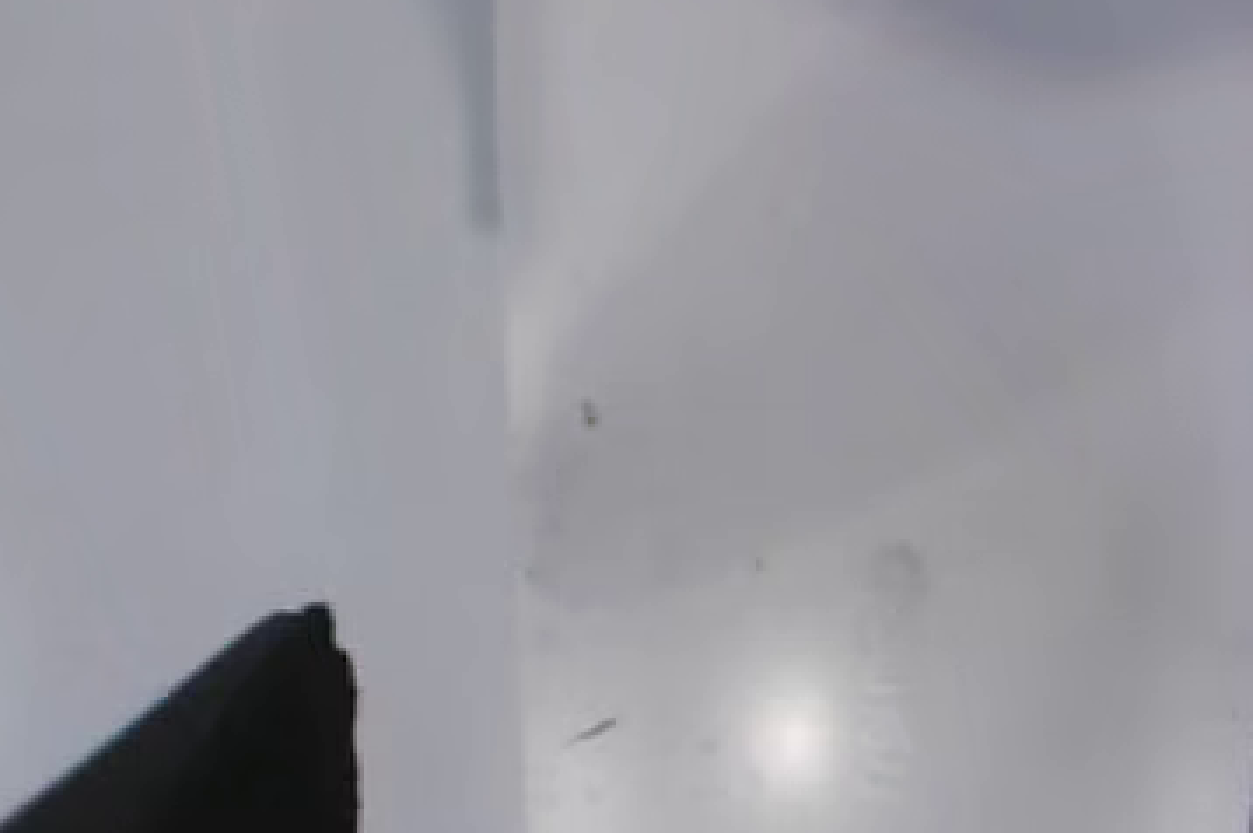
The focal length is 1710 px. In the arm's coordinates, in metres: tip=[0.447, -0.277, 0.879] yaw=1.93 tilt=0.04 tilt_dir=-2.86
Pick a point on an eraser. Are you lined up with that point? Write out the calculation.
Eraser: at (908, 488)
Where the gripper would land: (825, 538)
Error right in the image ≈ 0.007 m
Error up in the image ≈ 0.005 m
Image right, in the arm's axes = (cos(yaw), sin(yaw)) = (cos(1.93), sin(1.93)) = (-0.352, 0.936)
Image up, in the arm's axes = (-sin(yaw), cos(yaw)) = (-0.936, -0.352)
Move = error right × image right + error up × image up = 0.007 × (-0.352, 0.936) + 0.005 × (-0.936, -0.352) = (-0.007, 0.005) m
New position = tip + move = (0.447, -0.277) + (-0.007, 0.005) = (0.440, -0.272) m
Distance to move = √((-0.007)² + 0.005²) = 0.009 m
Lined up (within 0.02 m)? 0.009 < 0.02, so yes
